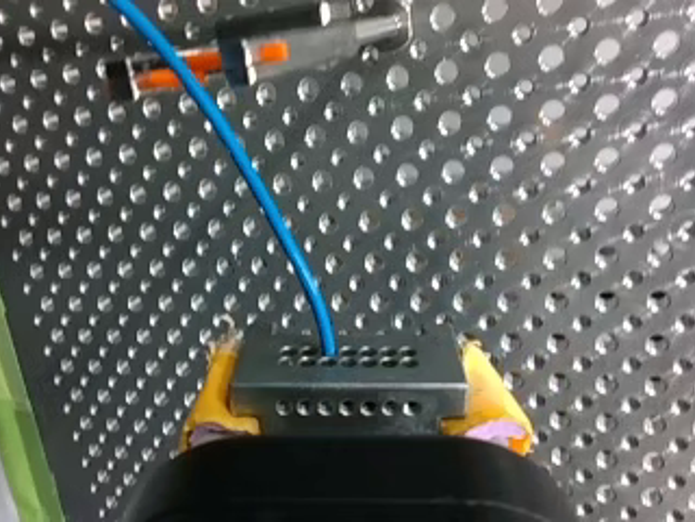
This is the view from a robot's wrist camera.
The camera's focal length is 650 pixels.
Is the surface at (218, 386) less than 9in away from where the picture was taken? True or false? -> true
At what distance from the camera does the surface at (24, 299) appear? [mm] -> 381mm
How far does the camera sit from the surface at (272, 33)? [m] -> 0.123m
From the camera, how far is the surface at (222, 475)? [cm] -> 7.9cm
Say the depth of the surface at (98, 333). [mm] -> 374mm
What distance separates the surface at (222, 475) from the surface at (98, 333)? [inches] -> 12.7in
